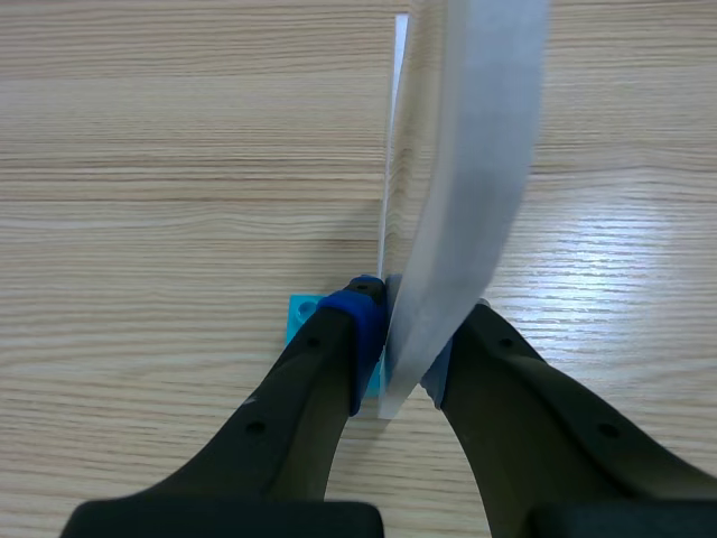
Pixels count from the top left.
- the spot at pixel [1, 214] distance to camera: 8.6 inches
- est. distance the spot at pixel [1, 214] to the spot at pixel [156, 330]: 4.5 inches
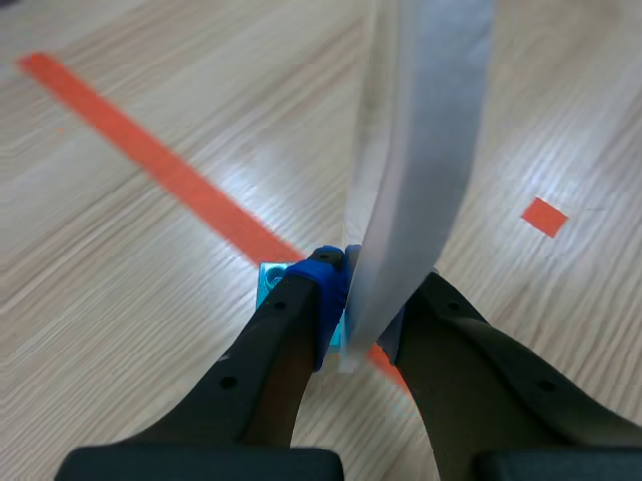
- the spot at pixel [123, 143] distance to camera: 9.3 inches
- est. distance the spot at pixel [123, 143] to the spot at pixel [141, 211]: 2.1 inches
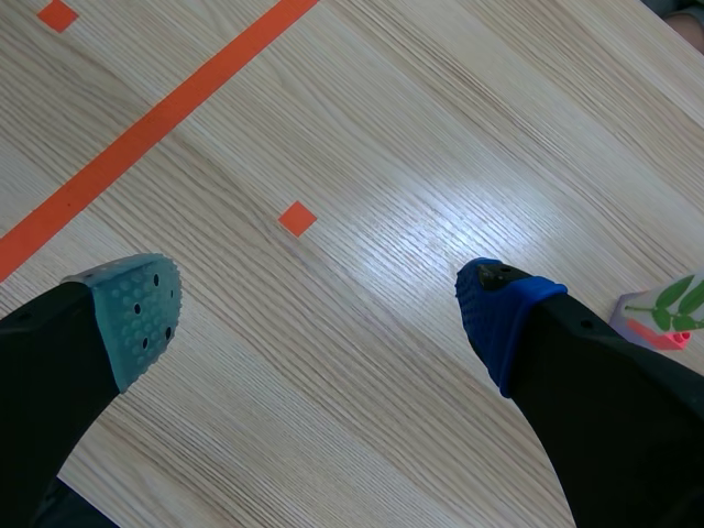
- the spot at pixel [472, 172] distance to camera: 13.6 inches
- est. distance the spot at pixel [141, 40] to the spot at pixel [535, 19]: 13.3 inches
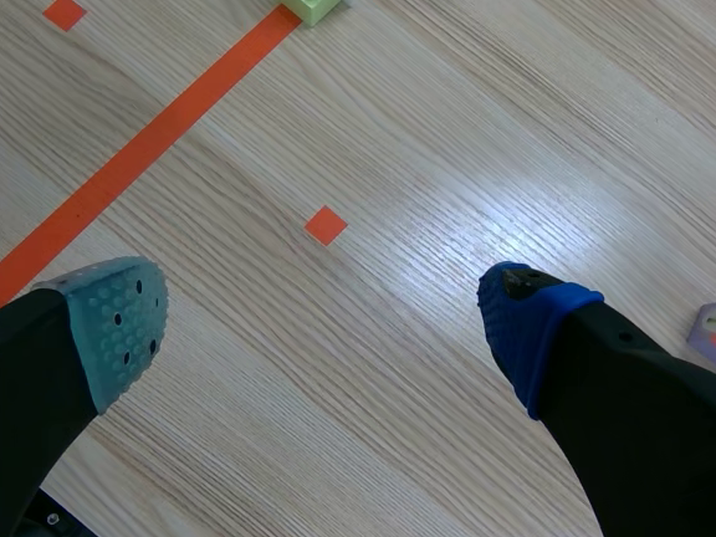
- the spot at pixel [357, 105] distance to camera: 13.1 inches
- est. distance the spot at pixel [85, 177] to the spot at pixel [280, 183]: 4.6 inches
